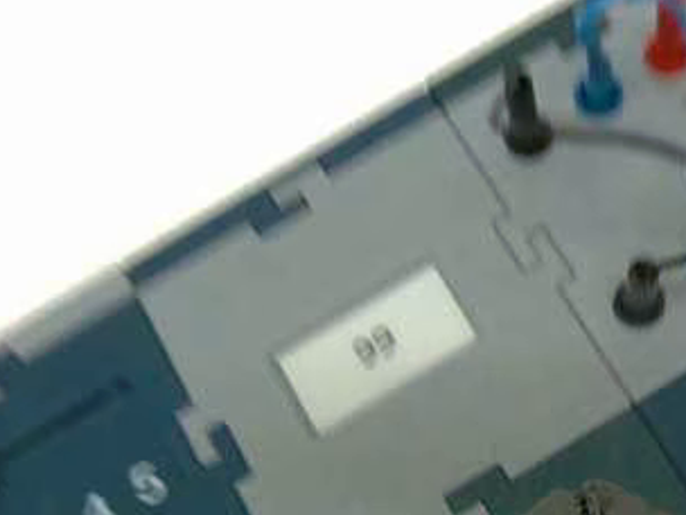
Determine the distance from the point at column 447, row 102 to the point at column 174, row 421. (in millimetres)

107

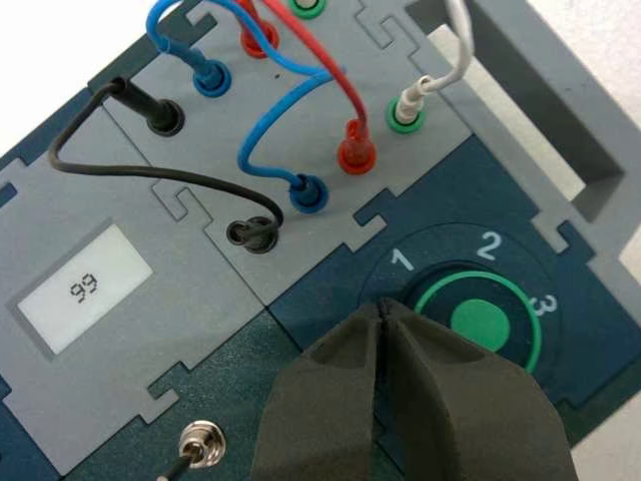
Determine the distance from the small display at column 84, row 287 to the point at column 405, row 131. (in millimetres)

124

